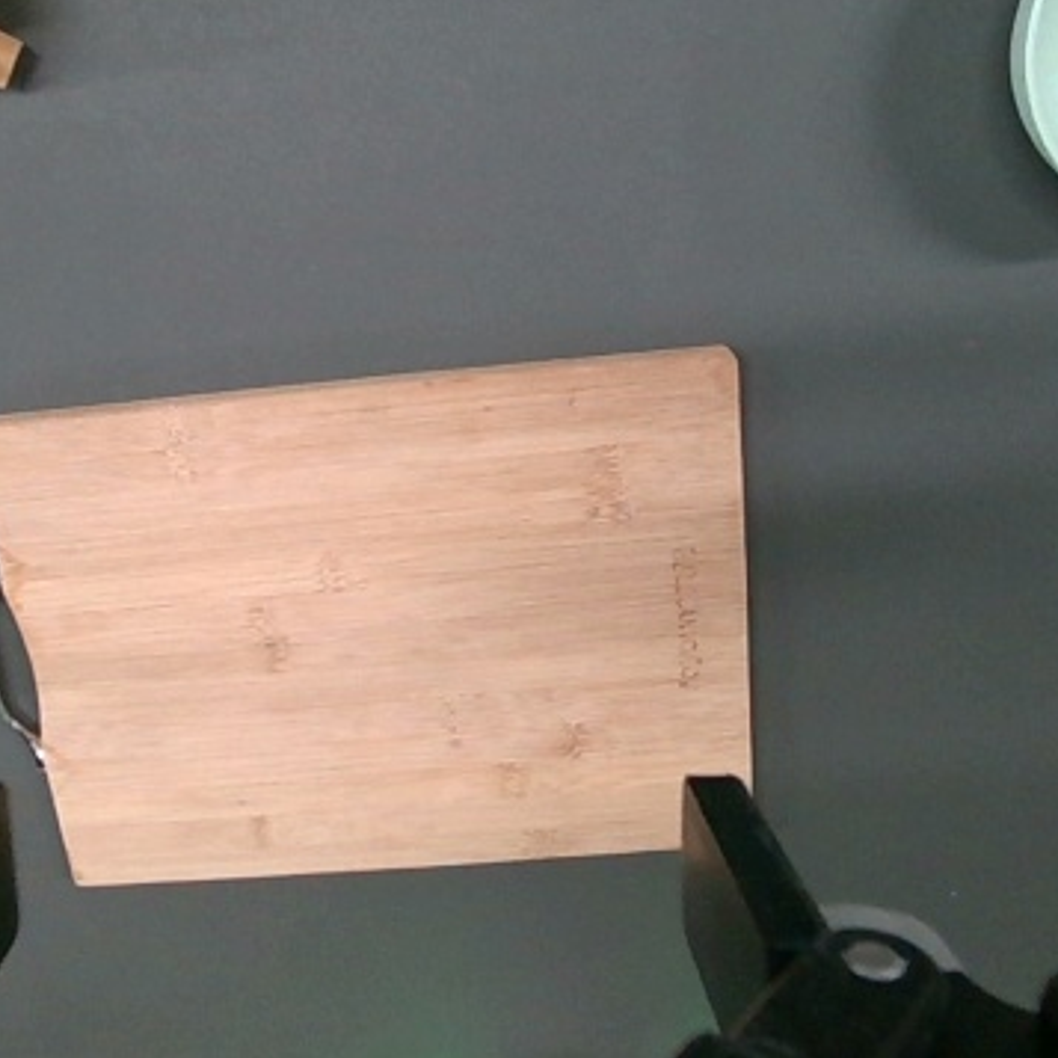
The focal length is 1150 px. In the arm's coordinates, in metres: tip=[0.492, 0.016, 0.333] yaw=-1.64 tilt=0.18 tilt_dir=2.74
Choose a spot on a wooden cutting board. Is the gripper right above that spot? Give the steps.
Wooden cutting board: pixel (398, 620)
Spot straight below the gripper: (445, 362)
Gap right in the picture ≈ -0.023 m
Gap up in the picture ≈ -0.116 m
Picture right, in the arm's axes = (cos(yaw), sin(yaw)) = (cos(-1.64), sin(-1.64)) = (-0.069, -0.998)
Picture up, in the arm's axes = (-sin(yaw), cos(yaw)) = (0.998, -0.069)
Move = gap right * picture right + gap up * picture up = -0.023 * (-0.069, -0.998) + (-0.116) * (0.998, -0.069) = (-0.114, 0.031) m
Target = tip + move = (0.492, 0.016) + (-0.114, 0.031) = (0.378, 0.047) m
Distance to move = sqrt((-0.114)^2 + 0.031^2) = 0.118 m
Lined up (within 0.02 m)? 0.118 >= 0.02, so no
